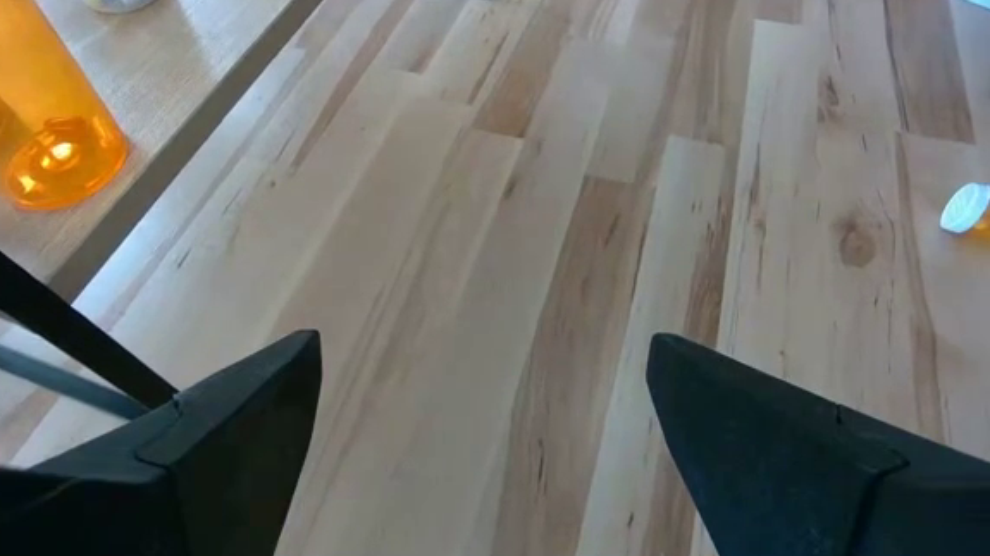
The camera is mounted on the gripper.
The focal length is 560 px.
the white cap at (965, 209) left or right of hand:
Right
viewer distance to the white cap at (965, 209):
30.0 cm
